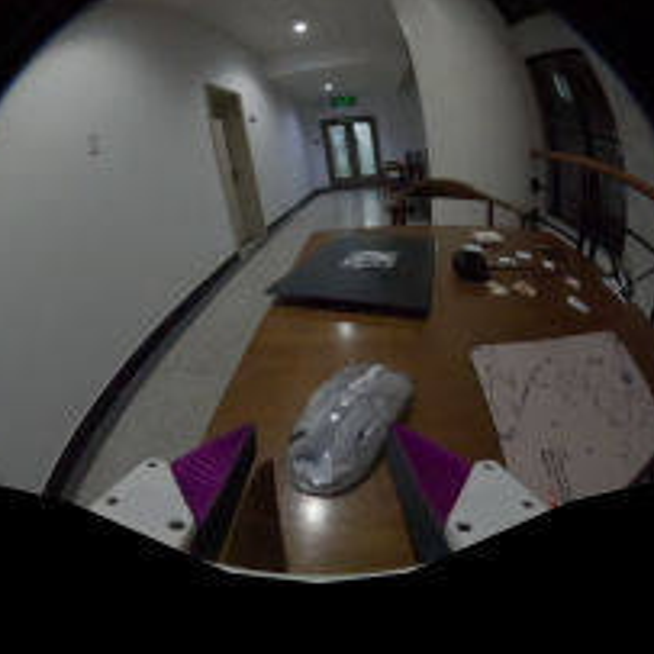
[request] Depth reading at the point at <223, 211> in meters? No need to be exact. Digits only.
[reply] 2.6
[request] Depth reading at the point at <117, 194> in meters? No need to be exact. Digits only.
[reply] 1.3
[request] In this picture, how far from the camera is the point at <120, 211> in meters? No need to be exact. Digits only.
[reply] 1.3
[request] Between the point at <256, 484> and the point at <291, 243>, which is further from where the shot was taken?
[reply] point at <291, 243>
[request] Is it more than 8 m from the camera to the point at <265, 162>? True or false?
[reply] false
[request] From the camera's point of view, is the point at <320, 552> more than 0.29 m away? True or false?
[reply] false
